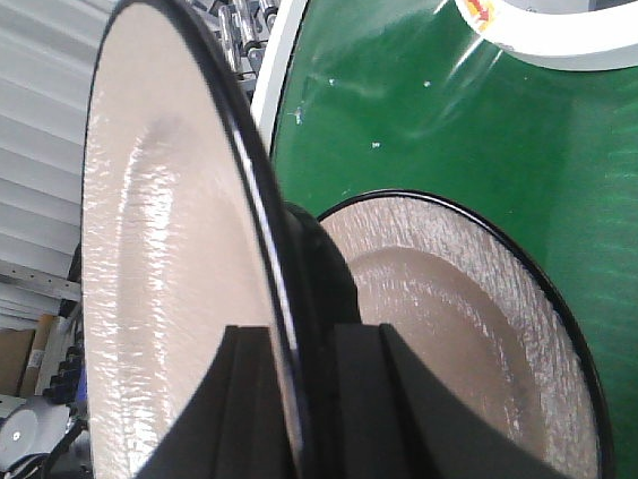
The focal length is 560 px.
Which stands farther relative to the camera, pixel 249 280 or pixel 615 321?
pixel 615 321

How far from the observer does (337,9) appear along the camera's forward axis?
0.925 metres

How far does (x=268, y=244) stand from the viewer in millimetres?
103

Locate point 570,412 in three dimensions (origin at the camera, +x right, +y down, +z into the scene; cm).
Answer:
(9.3, 6.4, 21.5)

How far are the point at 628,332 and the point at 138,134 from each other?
356 mm

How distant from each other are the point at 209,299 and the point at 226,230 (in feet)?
0.100

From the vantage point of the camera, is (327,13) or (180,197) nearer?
(180,197)

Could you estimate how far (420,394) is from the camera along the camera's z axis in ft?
0.296

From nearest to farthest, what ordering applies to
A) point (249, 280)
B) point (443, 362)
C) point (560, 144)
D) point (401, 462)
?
1. point (401, 462)
2. point (249, 280)
3. point (443, 362)
4. point (560, 144)

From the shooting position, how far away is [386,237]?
0.284m

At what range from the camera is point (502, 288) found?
0.236 metres

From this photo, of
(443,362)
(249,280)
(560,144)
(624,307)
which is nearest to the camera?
(249,280)

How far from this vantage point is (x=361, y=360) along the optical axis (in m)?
0.099

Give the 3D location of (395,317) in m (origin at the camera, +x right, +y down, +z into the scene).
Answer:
(0.038, 0.039, 0.284)

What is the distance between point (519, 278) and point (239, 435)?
172mm

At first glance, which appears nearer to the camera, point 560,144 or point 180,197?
point 180,197

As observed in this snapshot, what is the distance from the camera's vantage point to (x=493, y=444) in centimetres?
7.9

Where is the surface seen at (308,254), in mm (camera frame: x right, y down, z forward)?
(-2, 3, 128)

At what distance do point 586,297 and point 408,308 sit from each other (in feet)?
0.716

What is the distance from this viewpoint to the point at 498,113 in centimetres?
55.8

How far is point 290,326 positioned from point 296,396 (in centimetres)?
1.2

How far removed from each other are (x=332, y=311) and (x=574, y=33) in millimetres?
429

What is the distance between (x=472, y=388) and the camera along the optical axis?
0.249 meters
